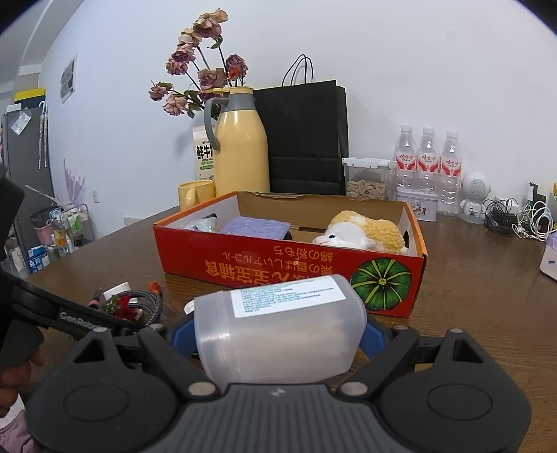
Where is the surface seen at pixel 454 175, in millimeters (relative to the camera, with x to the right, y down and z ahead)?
(439, -192, 521)

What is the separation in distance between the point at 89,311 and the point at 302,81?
77.5 cm

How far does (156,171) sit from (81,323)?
1.11 metres

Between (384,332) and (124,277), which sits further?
(124,277)

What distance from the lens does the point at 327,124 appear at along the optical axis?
57.0 cm

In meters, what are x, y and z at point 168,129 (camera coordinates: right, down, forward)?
(-0.470, -0.518, 0.937)

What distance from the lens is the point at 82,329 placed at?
119 millimetres

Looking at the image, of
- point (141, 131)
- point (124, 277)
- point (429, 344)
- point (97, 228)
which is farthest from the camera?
point (97, 228)

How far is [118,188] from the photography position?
1235 millimetres

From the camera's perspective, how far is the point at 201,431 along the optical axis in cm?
4.0

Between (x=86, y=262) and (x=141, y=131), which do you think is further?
(x=141, y=131)

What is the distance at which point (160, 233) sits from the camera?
0.32 meters

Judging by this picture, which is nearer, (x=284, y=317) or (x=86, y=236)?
(x=284, y=317)

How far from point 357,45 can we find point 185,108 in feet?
1.74

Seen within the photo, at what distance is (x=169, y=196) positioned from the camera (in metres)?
1.07

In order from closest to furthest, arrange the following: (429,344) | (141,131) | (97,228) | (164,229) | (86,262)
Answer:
(429,344) < (164,229) < (86,262) < (141,131) < (97,228)

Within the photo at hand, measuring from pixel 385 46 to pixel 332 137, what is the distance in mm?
342

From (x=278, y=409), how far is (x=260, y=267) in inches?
9.00

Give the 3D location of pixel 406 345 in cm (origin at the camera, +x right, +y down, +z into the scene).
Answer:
(4.3, 3.2, 7.5)

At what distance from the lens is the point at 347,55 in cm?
56.1

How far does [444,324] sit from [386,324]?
0.07 meters

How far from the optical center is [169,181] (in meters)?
1.04

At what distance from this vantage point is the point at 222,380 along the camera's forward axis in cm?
9.6
